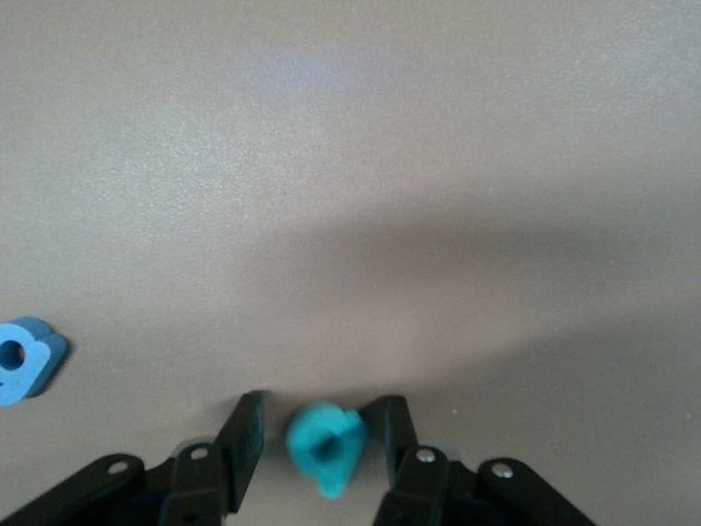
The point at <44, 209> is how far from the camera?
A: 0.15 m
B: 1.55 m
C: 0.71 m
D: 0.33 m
A: 0.15 m
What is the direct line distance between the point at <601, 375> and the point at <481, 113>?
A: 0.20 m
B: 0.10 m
B: 0.10 m
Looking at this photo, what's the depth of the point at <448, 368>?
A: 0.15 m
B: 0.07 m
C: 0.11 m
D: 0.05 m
A: 0.15 m
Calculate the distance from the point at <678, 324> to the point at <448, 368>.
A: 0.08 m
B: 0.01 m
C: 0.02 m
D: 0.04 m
A: 0.08 m
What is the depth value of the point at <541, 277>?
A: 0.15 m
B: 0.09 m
A: 0.15 m
